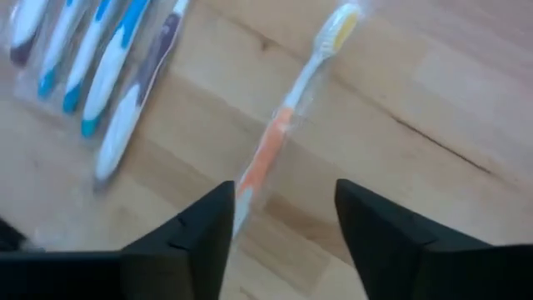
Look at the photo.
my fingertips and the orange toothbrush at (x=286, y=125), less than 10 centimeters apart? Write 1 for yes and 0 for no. 1
